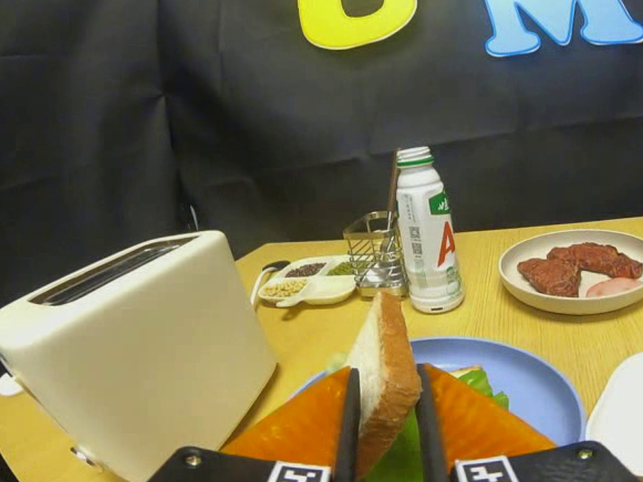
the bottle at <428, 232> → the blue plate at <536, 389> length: 21 cm
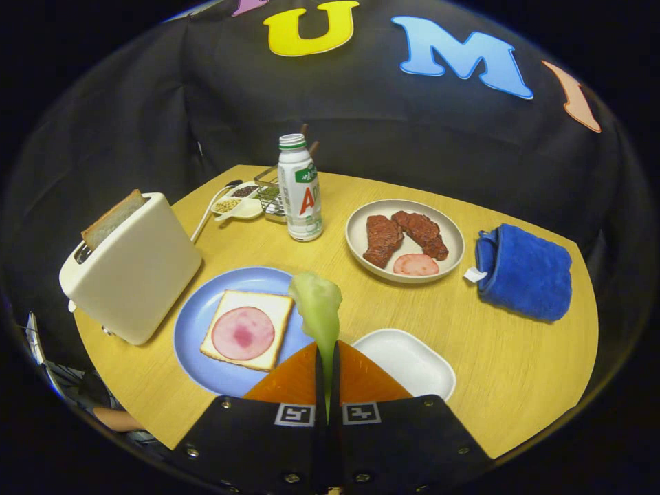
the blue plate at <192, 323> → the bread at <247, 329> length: 10 cm
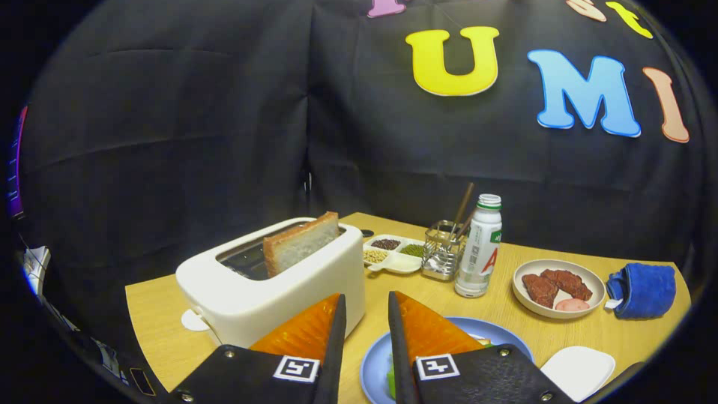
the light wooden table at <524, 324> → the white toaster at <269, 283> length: 37 cm
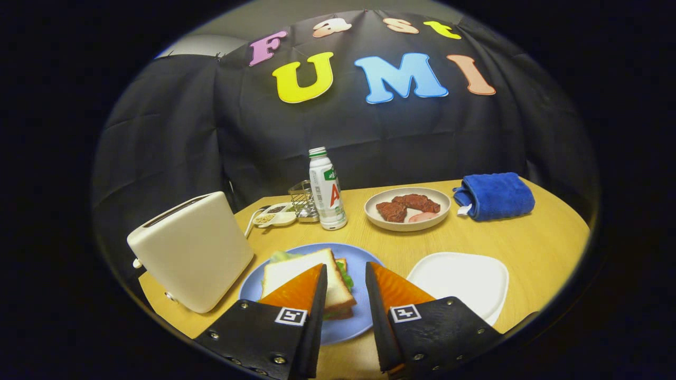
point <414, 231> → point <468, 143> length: 55 cm
